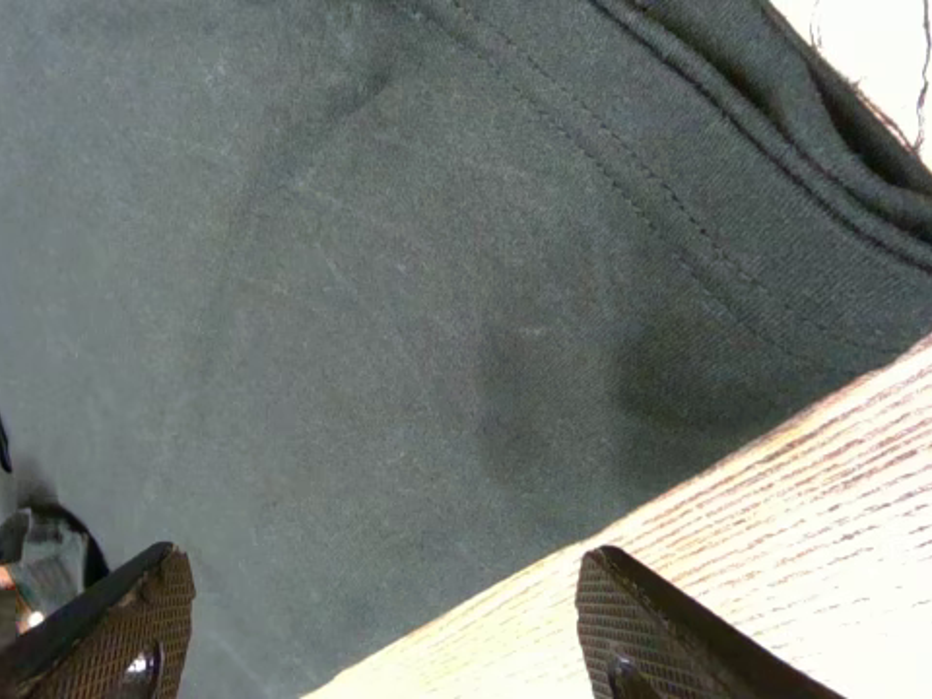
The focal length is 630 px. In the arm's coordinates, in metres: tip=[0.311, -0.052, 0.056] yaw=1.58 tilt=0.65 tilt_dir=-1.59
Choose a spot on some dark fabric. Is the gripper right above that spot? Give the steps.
Dark fabric: pixel (416, 263)
Where the gripper would land: (560, 410)
Gap right in the image: about -0.041 m
Gap up in the image: about 0.027 m
Image right, in the arm's axes = (cos(yaw), sin(yaw)) = (cos(1.58), sin(1.58)) = (-0.009, 1.000)
Image up, in the arm's axes = (-sin(yaw), cos(yaw)) = (-1.000, -0.009)
Move = gap right * image right + gap up * image up = -0.041 * (-0.009, 1.000) + 0.027 * (-1.000, -0.009) = (-0.027, -0.041) m
Goal = tip + move = (0.311, -0.052) + (-0.027, -0.041) = (0.284, -0.093) m
Length of the move = sqrt((-0.027)^2 + (-0.041)^2) = 0.049 m
Lined up (within 0.02 m)? 0.049 >= 0.02, so no
